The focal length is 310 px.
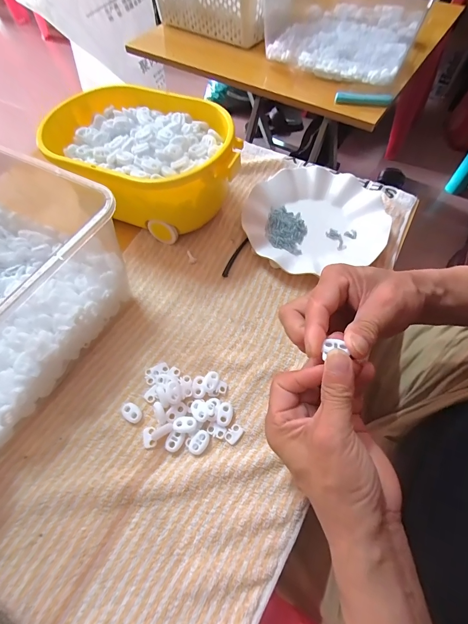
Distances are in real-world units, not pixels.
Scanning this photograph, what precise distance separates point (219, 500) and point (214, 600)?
2.59 inches

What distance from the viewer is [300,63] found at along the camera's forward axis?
1.991 feet

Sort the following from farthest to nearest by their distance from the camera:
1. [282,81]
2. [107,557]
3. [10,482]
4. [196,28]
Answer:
[196,28] > [282,81] > [10,482] > [107,557]

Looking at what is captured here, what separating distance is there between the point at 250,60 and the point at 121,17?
677mm

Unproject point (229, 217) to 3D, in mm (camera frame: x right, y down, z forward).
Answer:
(-7, -134, 439)

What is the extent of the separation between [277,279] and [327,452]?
225 millimetres

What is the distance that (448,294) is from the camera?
0.28m

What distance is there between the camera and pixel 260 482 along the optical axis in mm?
278

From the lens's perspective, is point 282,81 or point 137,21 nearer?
point 282,81

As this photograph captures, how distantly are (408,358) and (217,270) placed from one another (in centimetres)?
27.2

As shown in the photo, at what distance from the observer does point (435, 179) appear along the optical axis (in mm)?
1234

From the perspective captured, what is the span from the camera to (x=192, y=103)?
39.5cm

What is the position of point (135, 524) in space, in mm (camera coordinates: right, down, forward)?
(-84, 182, 266)

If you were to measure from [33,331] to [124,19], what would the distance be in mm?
1210

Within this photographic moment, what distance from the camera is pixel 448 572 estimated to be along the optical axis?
0.706 feet

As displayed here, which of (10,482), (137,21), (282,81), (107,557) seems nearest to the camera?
(107,557)

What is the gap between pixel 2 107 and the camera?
4.837 ft

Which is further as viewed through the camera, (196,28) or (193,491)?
(196,28)

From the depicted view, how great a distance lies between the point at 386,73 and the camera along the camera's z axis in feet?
1.89

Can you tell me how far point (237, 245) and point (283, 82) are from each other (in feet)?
1.52

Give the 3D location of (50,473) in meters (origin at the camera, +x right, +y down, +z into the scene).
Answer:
(-0.169, 0.149, 0.286)

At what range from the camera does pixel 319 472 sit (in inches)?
7.88
